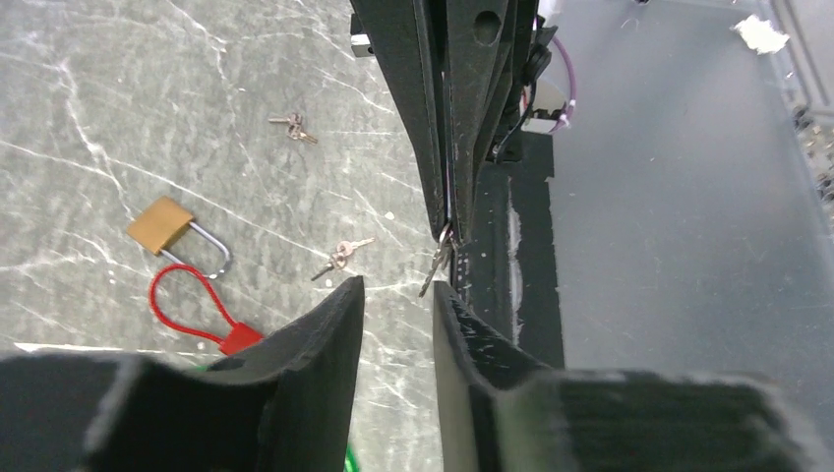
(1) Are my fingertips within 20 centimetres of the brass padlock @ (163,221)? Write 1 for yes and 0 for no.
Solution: 0
